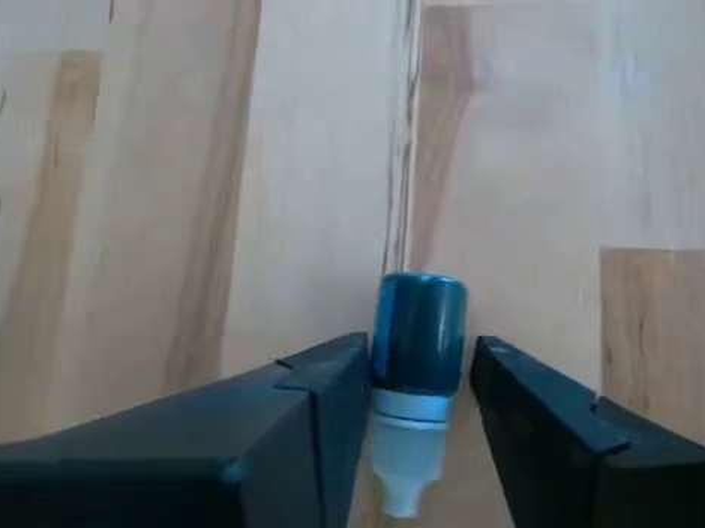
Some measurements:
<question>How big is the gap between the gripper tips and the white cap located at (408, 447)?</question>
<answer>3.2 centimetres</answer>
